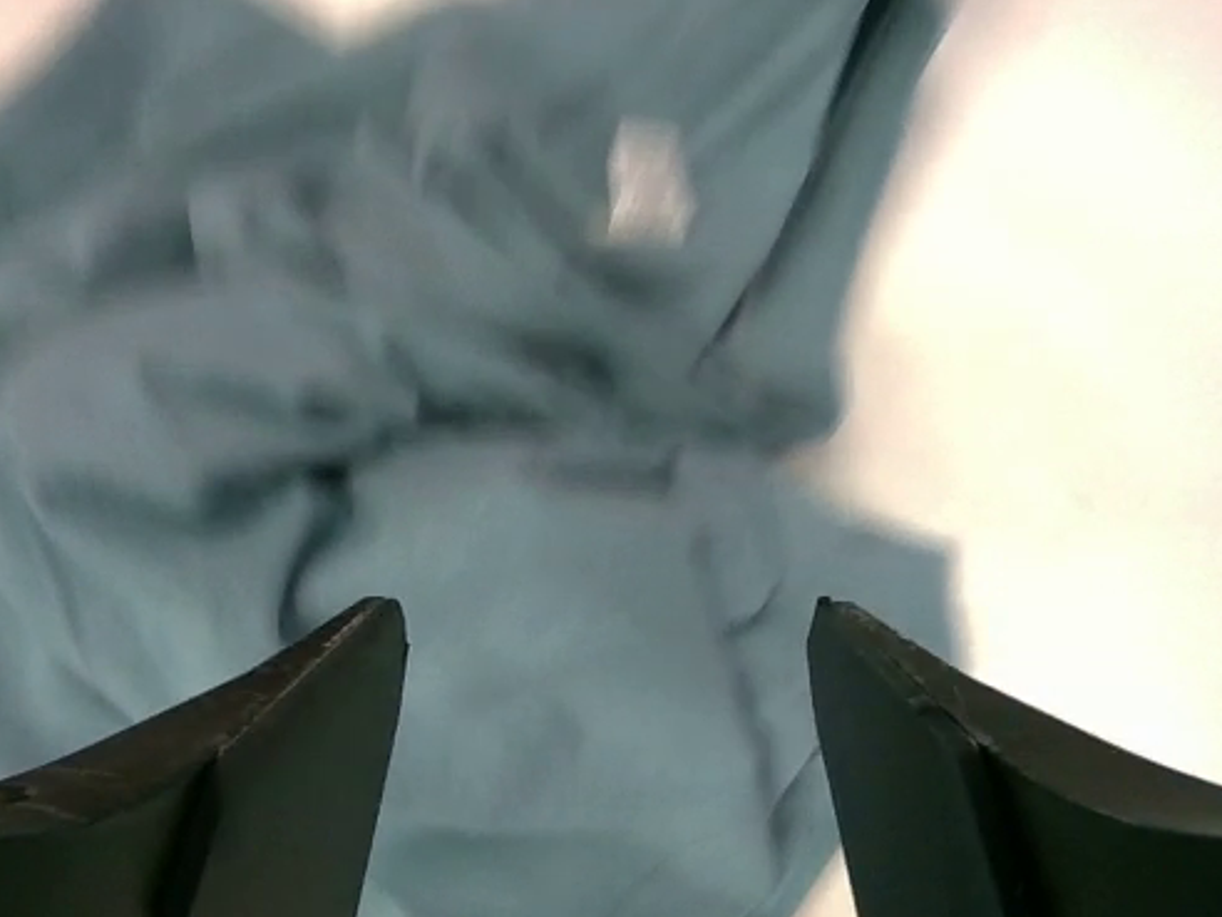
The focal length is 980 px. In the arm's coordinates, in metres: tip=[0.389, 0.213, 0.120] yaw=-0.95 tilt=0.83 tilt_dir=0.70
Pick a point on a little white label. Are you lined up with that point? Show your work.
Little white label: pixel (651, 195)
Where the gripper would land if lowered straight down: (634, 570)
Gap right in the picture ≈ 0.002 m
Gap up in the picture ≈ 0.092 m
Picture right, in the arm's axes = (cos(yaw), sin(yaw)) = (cos(-0.95), sin(-0.95)) = (0.582, -0.813)
Picture up, in the arm's axes = (-sin(yaw), cos(yaw)) = (0.813, 0.582)
Move = gap right × picture right + gap up × picture up = 0.002 × (0.582, -0.813) + 0.092 × (0.813, 0.582) = (0.076, 0.052) m
Target = tip + move = (0.389, 0.213) + (0.076, 0.052) = (0.465, 0.265) m
Distance to move = √(0.076² + 0.052²) = 0.092 m
Lined up (within 0.02 m)? 0.092 ≥ 0.02, so no
